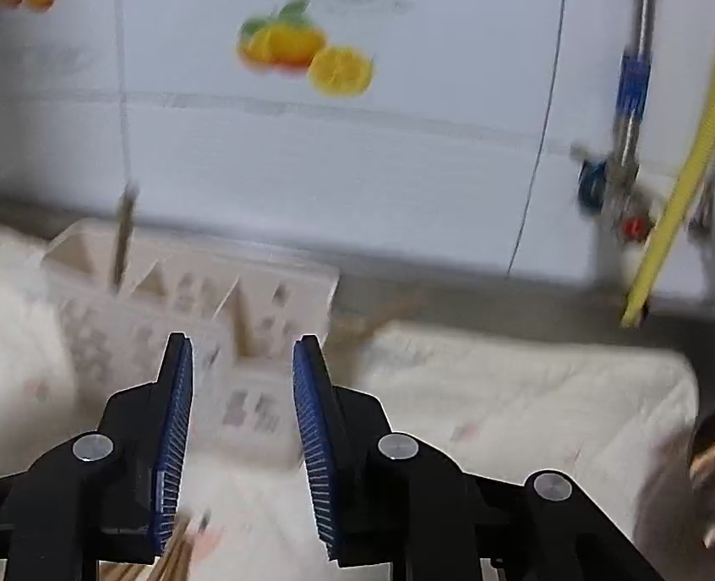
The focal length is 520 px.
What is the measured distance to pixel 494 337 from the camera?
1.406 feet

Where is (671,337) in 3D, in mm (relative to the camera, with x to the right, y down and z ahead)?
(293, 52, 416)

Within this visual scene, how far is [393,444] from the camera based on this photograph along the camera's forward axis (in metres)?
0.086

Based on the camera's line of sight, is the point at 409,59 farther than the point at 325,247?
No

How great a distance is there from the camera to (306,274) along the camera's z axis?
1.093ft

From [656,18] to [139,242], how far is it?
1.362 ft

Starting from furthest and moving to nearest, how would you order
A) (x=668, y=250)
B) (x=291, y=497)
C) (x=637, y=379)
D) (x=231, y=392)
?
(x=637, y=379) → (x=668, y=250) → (x=291, y=497) → (x=231, y=392)

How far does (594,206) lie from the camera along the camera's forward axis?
37.7 cm

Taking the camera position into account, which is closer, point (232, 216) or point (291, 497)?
point (291, 497)

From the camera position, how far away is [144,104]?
0.368 meters

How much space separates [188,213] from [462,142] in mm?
232

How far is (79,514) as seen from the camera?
0.200 ft

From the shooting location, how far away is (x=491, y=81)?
0.341 meters

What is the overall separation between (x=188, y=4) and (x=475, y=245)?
0.946 feet

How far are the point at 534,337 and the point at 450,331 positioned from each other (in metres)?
0.075

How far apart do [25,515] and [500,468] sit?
392 millimetres

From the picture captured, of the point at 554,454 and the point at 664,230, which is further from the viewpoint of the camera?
the point at 554,454

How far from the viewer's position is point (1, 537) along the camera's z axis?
0.058 metres

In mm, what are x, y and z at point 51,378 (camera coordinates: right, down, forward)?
(-258, 84, 391)

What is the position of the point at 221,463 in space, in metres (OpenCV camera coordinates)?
(-0.096, 0.131, 0.366)

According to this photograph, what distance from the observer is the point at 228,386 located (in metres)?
0.318

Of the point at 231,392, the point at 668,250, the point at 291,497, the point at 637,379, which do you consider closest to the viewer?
the point at 231,392

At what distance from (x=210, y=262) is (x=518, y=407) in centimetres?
28.4
